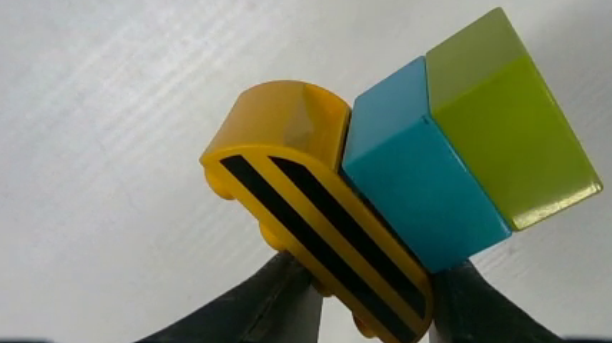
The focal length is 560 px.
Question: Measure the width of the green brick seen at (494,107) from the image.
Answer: Around 0.7 inches across.

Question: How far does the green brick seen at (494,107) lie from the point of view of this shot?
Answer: Depth: 3.7 inches.

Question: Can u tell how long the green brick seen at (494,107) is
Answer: It measures roughly 1.6 inches.

